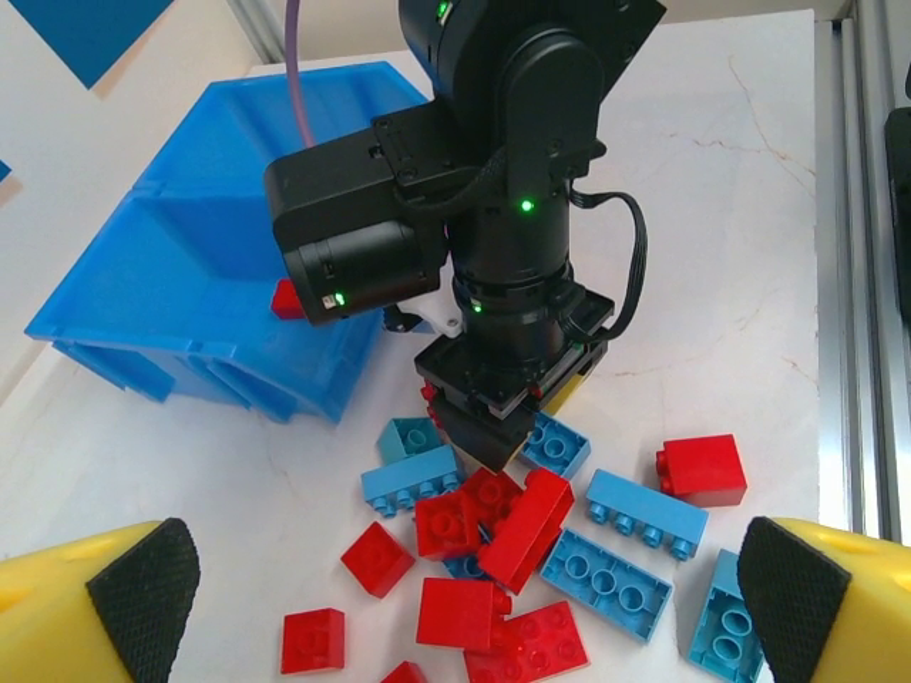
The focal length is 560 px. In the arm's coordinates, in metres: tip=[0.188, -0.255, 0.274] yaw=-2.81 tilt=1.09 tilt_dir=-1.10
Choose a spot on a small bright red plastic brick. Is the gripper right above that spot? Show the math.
Small bright red plastic brick: pixel (551, 648)
Going straight down, the gripper lands at: (601, 678)
Offset right in the image ≈ -0.022 m
Offset up in the image ≈ 0.013 m
Image right, in the arm's axes = (cos(yaw), sin(yaw)) = (cos(-2.81), sin(-2.81)) = (-0.946, -0.326)
Image up, in the arm's axes = (-sin(yaw), cos(yaw)) = (0.326, -0.946)
Move = offset right × image right + offset up × image up = -0.022 × (-0.946, -0.326) + 0.013 × (0.326, -0.946) = (0.025, -0.005) m
Target = tip + move = (0.188, -0.255) + (0.025, -0.005) = (0.213, -0.260) m
Distance to move = √(0.025² + (-0.005)²) = 0.025 m
Lined up (within 0.02 m)? 0.025 ≥ 0.02, so no
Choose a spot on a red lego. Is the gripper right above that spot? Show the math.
Red lego: pixel (701, 470)
Going straight down, the gripper lands at: (601, 678)
Offset right in the image ≈ 0.072 m
Offset up in the image ≈ 0.095 m
Image right, in the arm's axes = (cos(yaw), sin(yaw)) = (cos(-2.81), sin(-2.81)) = (-0.946, -0.326)
Image up, in the arm's axes = (-sin(yaw), cos(yaw)) = (0.326, -0.946)
Move = offset right × image right + offset up × image up = 0.072 × (-0.946, -0.326) + 0.095 × (0.326, -0.946) = (-0.037, -0.113) m
Target = tip + move = (0.188, -0.255) + (-0.037, -0.113) = (0.151, -0.368) m
Distance to move = √((-0.037)² + (-0.113)²) = 0.119 m
Lined up (within 0.02 m)? 0.119 ≥ 0.02, so no
